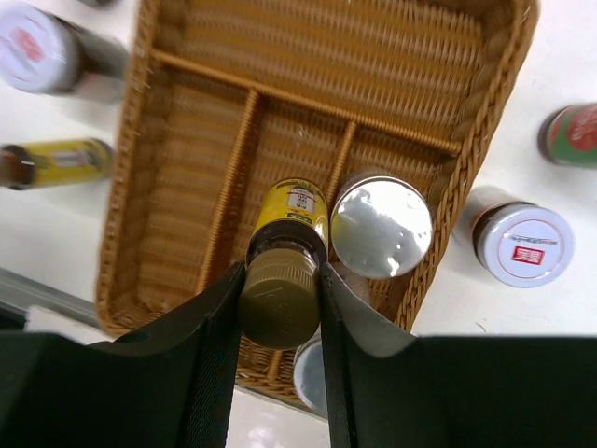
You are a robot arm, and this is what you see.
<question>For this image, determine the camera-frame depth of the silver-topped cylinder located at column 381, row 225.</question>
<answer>20.6 cm.</answer>
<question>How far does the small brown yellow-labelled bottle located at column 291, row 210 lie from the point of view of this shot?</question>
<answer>That's 17.2 cm.</answer>
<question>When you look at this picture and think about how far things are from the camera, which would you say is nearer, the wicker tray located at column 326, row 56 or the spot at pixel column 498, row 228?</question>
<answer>The spot at pixel column 498, row 228 is closer.</answer>
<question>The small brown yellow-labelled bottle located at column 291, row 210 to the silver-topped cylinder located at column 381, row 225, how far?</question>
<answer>6.1 cm</answer>
